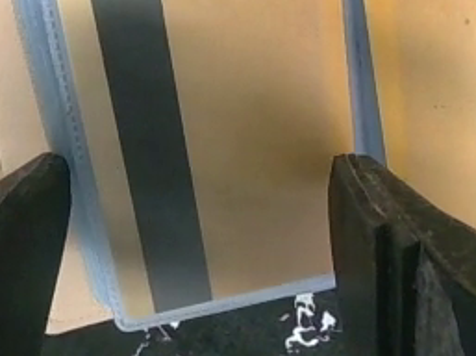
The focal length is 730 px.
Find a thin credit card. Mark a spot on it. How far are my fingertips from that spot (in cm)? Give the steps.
Where the fingertips would meet: pixel (198, 167), depth ≈ 14.9 cm
Thin credit card: pixel (202, 12), depth ≈ 12.9 cm
Ahead = object depth - fingertip depth = 12.9 - 14.9 = -2.0 cm
Right of the fingertips ≈ 0.2 cm
Down from the fingertips ≈ -3.0 cm
Distance = sqrt(ahead^2 + right^2 + down^2) = sqrt((-2.0)^2 + 0.2^2 + (-3.0)^2) = 3.6 cm
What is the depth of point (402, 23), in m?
0.133
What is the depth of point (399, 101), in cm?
13.8
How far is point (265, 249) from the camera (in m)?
0.149
